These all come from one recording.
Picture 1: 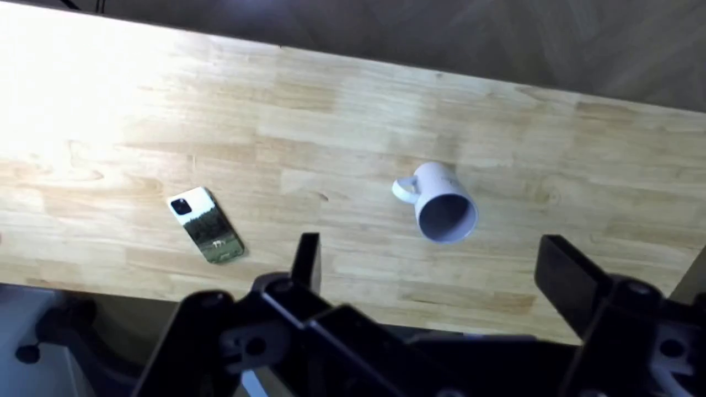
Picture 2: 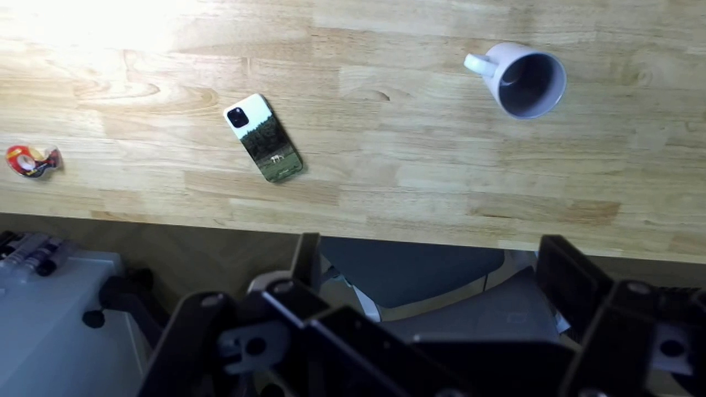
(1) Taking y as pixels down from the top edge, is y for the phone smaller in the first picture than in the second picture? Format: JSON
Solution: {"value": "no"}
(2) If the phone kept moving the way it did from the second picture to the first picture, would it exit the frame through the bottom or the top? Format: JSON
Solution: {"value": "the bottom"}
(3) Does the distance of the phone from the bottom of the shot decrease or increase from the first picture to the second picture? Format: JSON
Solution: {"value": "increase"}
